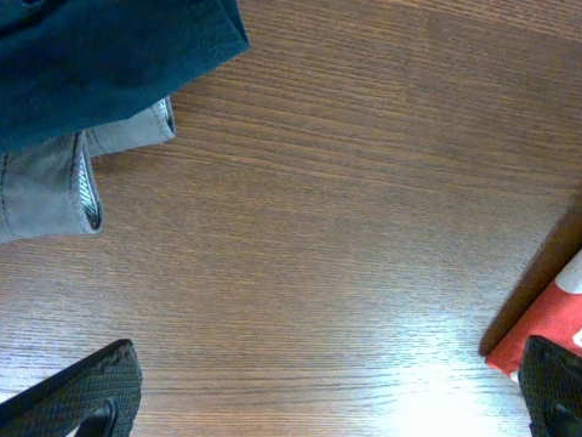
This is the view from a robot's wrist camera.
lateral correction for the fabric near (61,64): left
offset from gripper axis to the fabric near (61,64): 10.3 centimetres left; 6.0 centimetres up
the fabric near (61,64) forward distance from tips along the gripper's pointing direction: 8.9 centimetres
